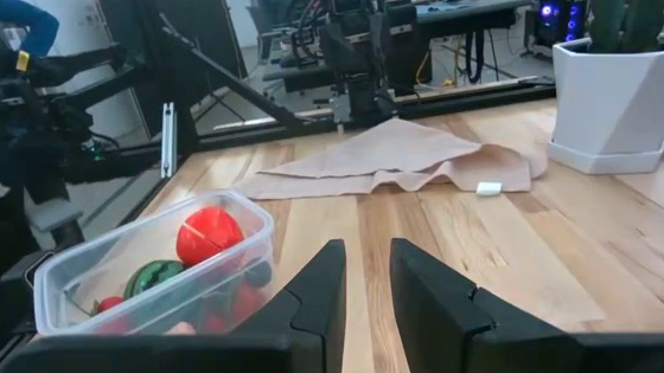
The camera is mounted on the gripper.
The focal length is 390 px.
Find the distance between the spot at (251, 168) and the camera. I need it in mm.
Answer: The depth is 674 mm.
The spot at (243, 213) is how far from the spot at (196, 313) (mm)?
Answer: Estimated: 104 mm.
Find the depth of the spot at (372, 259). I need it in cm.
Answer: Approximately 39.2 cm.
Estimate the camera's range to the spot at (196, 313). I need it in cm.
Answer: 28.5 cm from the camera.
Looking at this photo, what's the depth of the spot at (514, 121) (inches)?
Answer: That's 26.3 in.
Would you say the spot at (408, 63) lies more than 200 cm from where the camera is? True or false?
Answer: false
